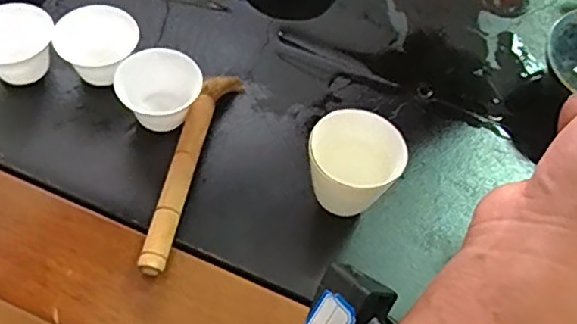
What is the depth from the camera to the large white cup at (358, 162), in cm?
35.3
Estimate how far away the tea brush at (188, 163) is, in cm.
36.6
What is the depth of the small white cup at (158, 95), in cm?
38.0
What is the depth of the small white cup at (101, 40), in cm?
39.9
